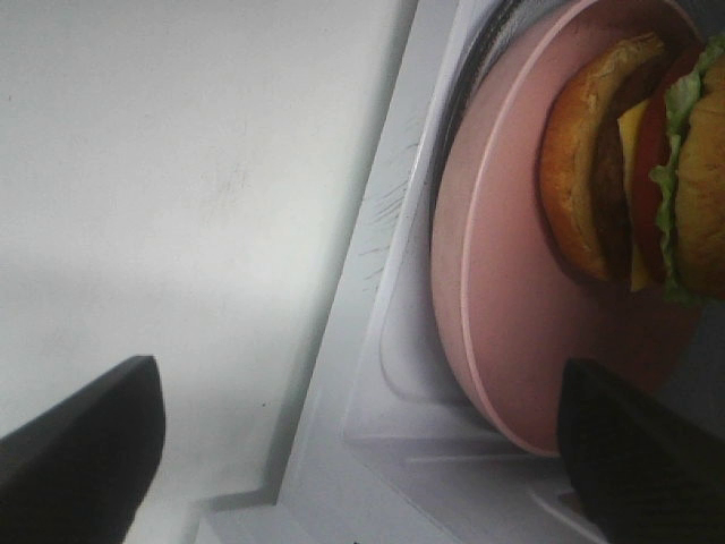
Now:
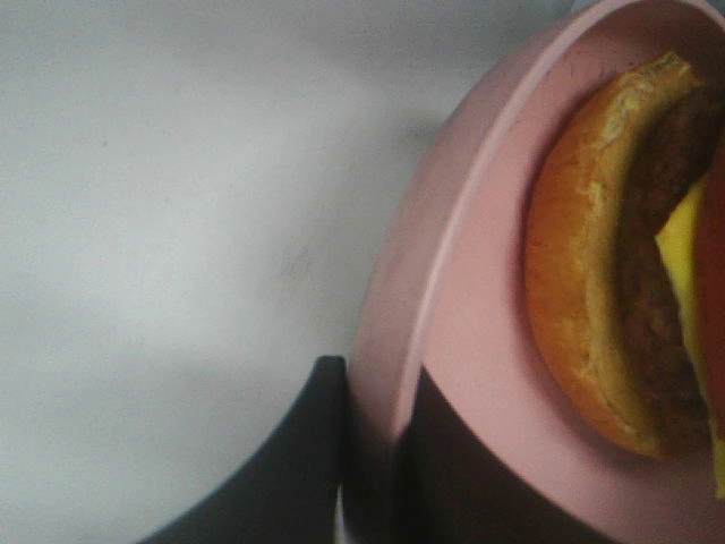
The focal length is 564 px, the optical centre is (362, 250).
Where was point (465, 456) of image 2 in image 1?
on the gripper
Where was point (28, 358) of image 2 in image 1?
out of view
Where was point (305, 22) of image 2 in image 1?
out of view
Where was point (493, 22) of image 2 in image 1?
out of view
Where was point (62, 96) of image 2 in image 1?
out of view
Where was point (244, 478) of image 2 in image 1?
on the gripper
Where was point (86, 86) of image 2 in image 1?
out of view
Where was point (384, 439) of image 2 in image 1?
moved
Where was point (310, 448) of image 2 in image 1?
on the gripper
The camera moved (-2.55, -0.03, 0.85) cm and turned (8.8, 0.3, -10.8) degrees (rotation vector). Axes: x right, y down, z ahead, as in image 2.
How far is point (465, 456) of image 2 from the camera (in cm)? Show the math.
Same point in image 1: it moves with the camera, so can't triangulate
Estimated depth ~ 8.0 cm
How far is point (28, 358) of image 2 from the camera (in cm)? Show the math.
Same point in image 1: out of view, so can't triangulate
Estimated depth ~ 17.7 cm
